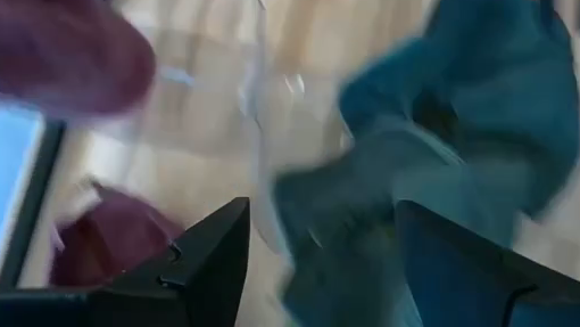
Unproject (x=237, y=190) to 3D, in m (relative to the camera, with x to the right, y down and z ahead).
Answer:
(-0.063, 0.032, 0.443)

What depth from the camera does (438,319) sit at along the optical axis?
8.3 centimetres

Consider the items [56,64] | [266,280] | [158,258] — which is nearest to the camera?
[158,258]

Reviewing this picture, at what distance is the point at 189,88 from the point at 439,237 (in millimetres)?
431

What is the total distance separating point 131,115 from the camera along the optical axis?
46.8 centimetres

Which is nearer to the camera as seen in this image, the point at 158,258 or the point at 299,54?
the point at 158,258

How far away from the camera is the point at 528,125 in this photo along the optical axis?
220 mm

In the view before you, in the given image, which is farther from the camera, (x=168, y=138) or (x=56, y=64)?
(x=168, y=138)

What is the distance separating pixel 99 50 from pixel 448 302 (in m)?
0.413

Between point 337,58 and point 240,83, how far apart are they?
124 mm

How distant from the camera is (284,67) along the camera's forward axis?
1.498 ft

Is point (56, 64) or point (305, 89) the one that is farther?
point (305, 89)

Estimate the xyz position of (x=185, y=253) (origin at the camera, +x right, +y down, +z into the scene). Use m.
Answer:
(-0.020, 0.017, 0.070)

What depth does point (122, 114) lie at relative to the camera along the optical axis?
1.503 feet

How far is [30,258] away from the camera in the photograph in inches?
17.99

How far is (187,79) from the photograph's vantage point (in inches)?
18.39

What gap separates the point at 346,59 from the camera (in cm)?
45.0

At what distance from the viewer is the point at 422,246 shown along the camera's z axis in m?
0.089

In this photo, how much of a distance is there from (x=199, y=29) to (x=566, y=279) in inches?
19.02

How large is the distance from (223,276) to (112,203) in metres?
0.377

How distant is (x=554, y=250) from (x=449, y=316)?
1.365ft

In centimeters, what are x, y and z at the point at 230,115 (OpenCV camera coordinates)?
(-7.3, -5.9, 45.6)

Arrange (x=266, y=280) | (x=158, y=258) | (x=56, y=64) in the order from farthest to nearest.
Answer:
(x=266, y=280), (x=56, y=64), (x=158, y=258)
